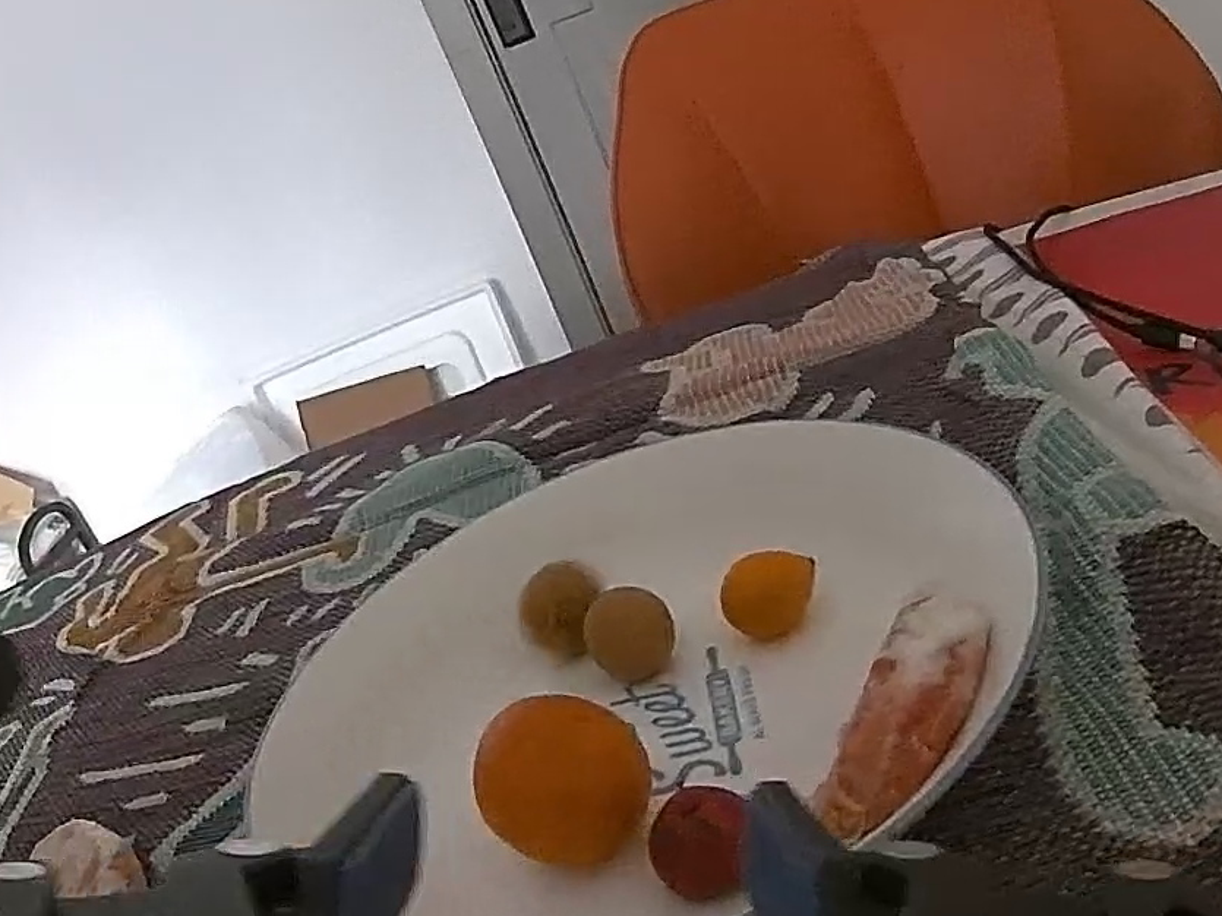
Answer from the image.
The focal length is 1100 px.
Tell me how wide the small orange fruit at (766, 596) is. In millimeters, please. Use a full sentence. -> The real-world width of the small orange fruit at (766, 596) is close to 25 mm.
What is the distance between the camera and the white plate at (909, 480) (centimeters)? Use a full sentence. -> From where the picture was taken, the white plate at (909, 480) is about 29 cm away.
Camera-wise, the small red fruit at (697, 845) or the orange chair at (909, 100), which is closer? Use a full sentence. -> Weighing the small red fruit at (697, 845) against the orange chair at (909, 100) for camera distance, the nearer is the small red fruit.
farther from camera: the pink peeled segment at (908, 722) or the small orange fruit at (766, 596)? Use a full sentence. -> Comparing the pink peeled segment at (908, 722) with the small orange fruit at (766, 596), the object at greater depth is the small orange fruit.
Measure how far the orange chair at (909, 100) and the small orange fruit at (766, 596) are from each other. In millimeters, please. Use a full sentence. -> The Euclidean distance from the orange chair at (909, 100) to the small orange fruit at (766, 596) measures 624 mm.
